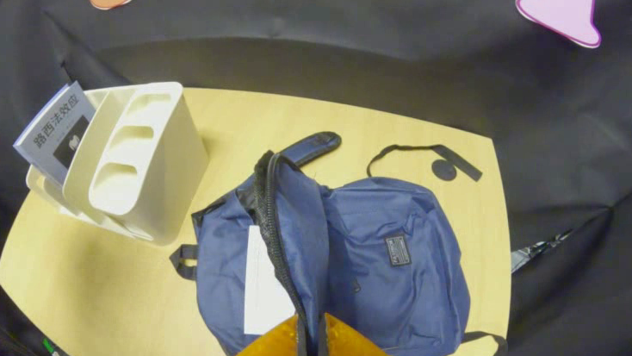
From the lens, pixel (338, 166) is about 22.1 inches away.
Between pixel (363, 146) and pixel (321, 33), the distance is 11.1 inches.
Going straight from pixel (338, 166) to pixel (225, 209) covers 9.5 inches.
